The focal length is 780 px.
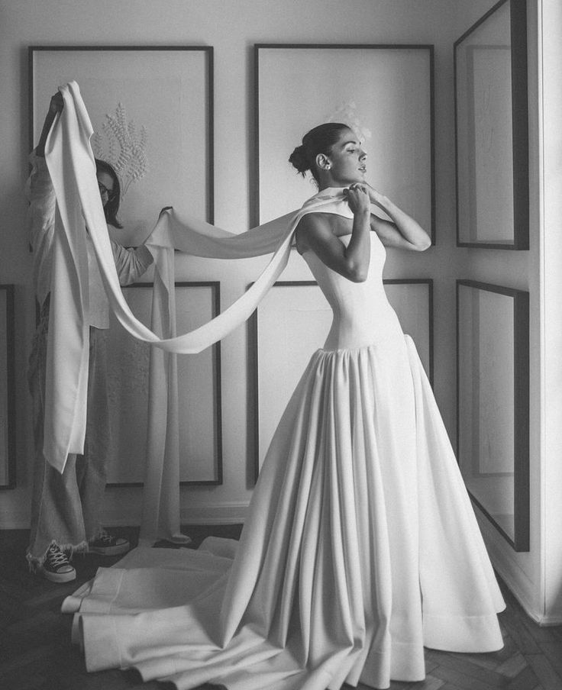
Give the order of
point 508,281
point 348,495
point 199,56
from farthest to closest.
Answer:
point 199,56 > point 508,281 > point 348,495

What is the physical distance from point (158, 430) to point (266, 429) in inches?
21.4

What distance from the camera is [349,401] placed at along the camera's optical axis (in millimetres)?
2414

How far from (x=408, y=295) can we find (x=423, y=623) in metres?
1.57

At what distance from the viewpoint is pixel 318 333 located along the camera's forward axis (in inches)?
141

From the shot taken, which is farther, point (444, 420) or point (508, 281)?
point (444, 420)

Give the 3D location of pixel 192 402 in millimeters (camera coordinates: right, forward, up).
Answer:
(-415, 3627, -269)

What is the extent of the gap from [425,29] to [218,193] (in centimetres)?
119

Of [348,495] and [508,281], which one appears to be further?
[508,281]

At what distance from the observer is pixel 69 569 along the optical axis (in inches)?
121

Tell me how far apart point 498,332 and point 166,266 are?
1398mm

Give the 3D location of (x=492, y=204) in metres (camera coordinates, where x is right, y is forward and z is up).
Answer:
(0.80, 2.95, 0.53)

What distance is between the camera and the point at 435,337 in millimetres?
3615

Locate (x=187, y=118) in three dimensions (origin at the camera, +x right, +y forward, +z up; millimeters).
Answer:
(-421, 3500, 1019)

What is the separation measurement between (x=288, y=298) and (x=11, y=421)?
138 centimetres

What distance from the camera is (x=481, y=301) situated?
10.4 ft

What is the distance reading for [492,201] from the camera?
2.95m

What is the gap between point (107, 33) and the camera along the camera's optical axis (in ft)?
11.4

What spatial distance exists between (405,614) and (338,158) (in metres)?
1.47

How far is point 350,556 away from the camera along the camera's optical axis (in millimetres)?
2314

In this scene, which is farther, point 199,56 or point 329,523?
point 199,56

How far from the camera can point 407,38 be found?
11.5 ft

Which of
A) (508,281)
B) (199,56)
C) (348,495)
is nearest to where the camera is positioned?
(348,495)
